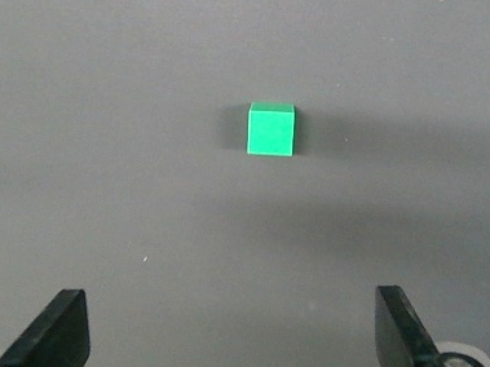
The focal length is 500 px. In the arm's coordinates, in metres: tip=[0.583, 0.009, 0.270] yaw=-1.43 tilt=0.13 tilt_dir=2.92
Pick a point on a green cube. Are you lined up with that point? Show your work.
Green cube: at (270, 125)
Going straight down, the gripper lands at: (265, 149)
Offset right in the image ≈ 0.005 m
Offset up in the image ≈ 0.019 m
Image right, in the arm's axes = (cos(yaw), sin(yaw)) = (cos(-1.43), sin(-1.43)) = (0.140, -0.990)
Image up, in the arm's axes = (-sin(yaw), cos(yaw)) = (0.990, 0.140)
Move = offset right · image right + offset up · image up = 0.005 · (0.140, -0.990) + 0.019 · (0.990, 0.140) = (0.020, -0.002) m
New position = tip + move = (0.583, 0.009) + (0.020, -0.002) = (0.603, 0.007) m
Length of the move = √(0.020² + (-0.002)²) = 0.02010 m
Lined up (within 0.02 m)? 0.02010 ≥ 0.02, so no
